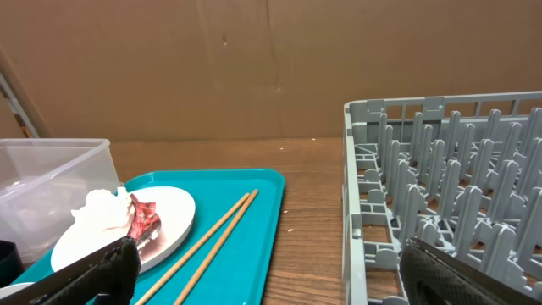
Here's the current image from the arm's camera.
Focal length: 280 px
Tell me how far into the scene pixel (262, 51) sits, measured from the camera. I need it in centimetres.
56.5 centimetres
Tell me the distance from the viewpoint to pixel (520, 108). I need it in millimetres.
442 millimetres
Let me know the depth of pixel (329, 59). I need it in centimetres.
54.4 centimetres
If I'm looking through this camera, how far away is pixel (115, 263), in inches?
3.2 inches
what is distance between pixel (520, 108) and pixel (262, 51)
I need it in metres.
0.459 metres
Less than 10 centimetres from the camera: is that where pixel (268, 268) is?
no
